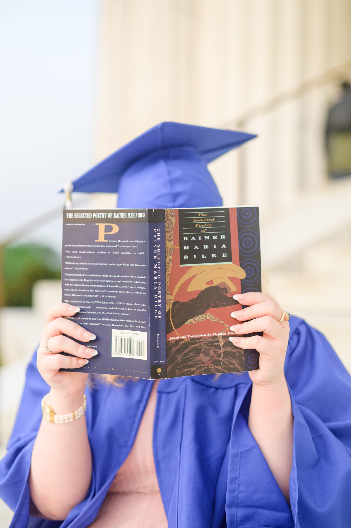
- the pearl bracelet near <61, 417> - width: 0.06 m
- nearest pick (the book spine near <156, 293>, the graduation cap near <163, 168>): the book spine
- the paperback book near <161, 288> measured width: 0.24 m
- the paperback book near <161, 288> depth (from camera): 0.64 m
